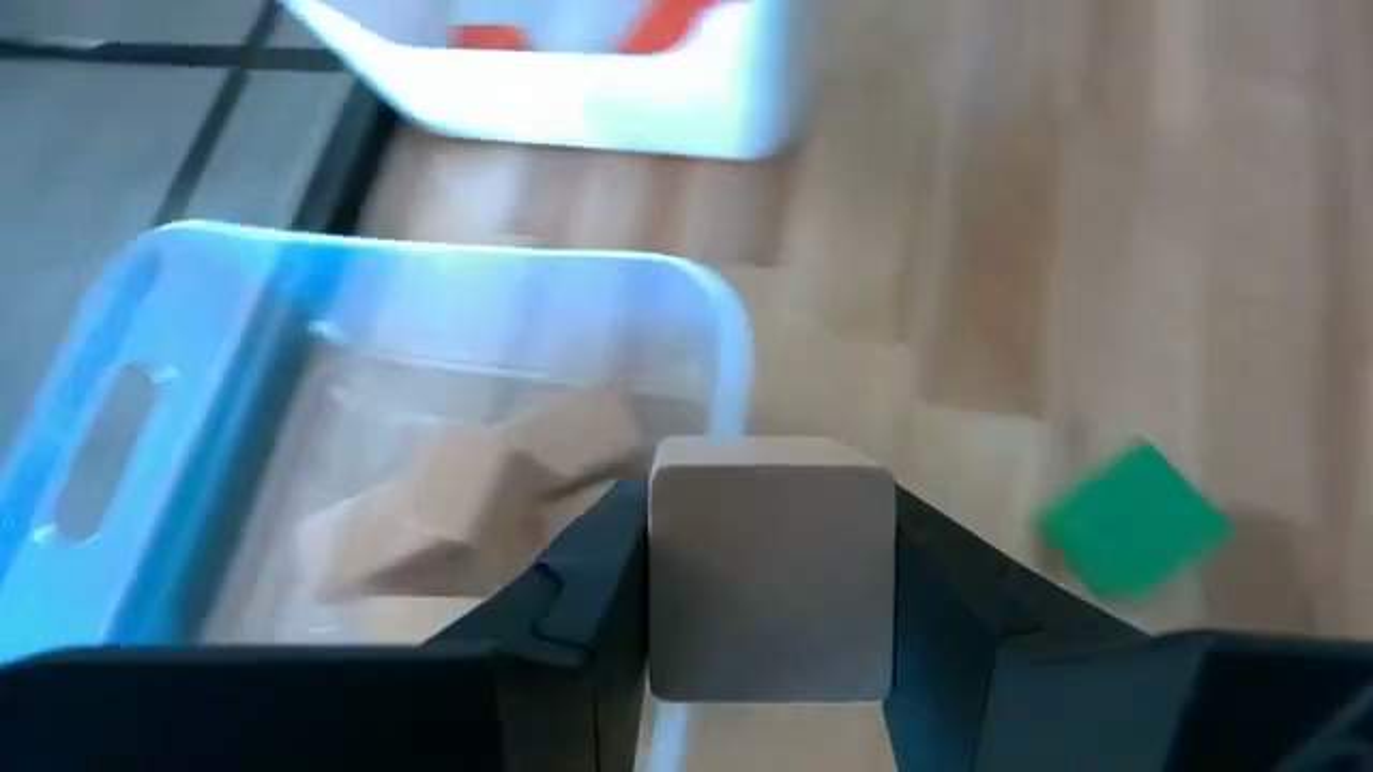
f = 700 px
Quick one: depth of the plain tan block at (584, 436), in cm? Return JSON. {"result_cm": 22.9}
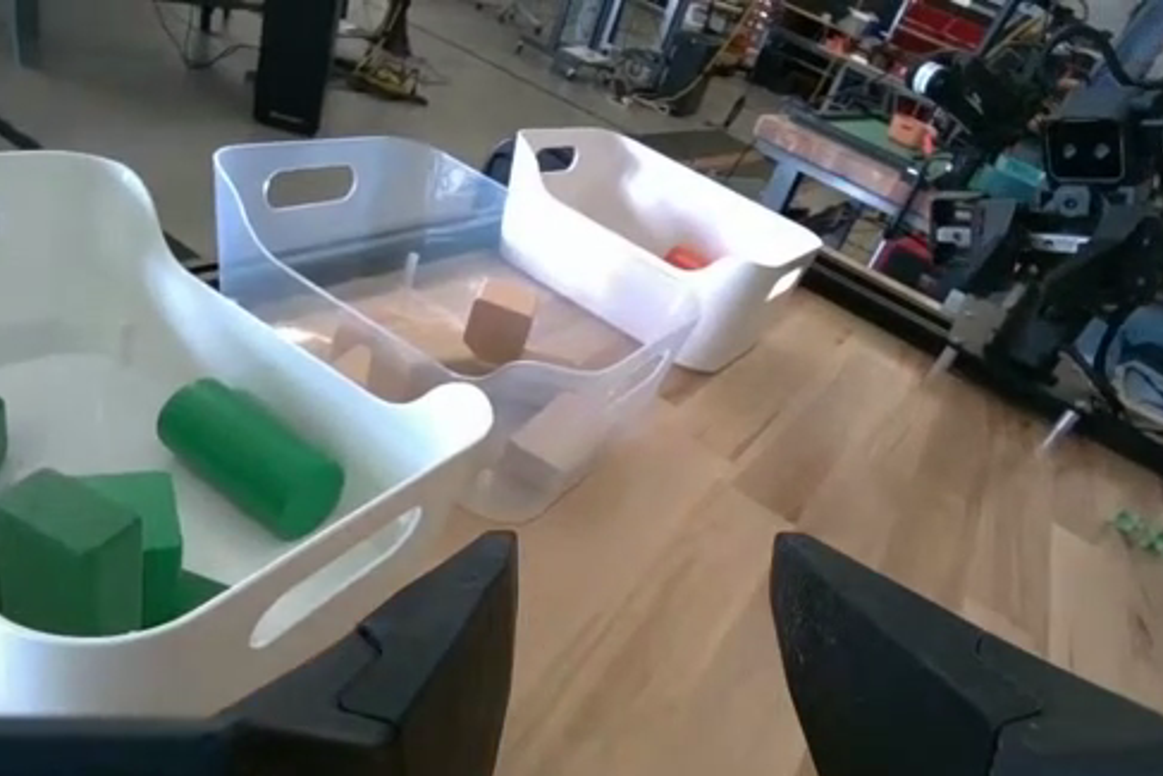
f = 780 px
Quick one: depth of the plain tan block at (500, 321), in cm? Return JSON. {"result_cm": 36.6}
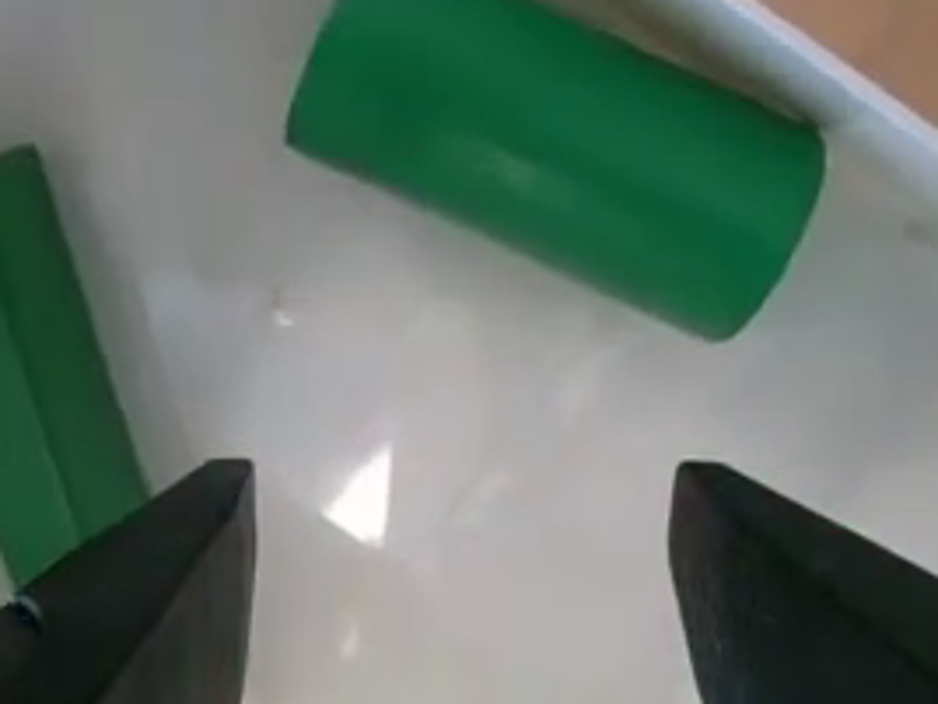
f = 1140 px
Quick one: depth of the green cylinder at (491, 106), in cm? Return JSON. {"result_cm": 13.4}
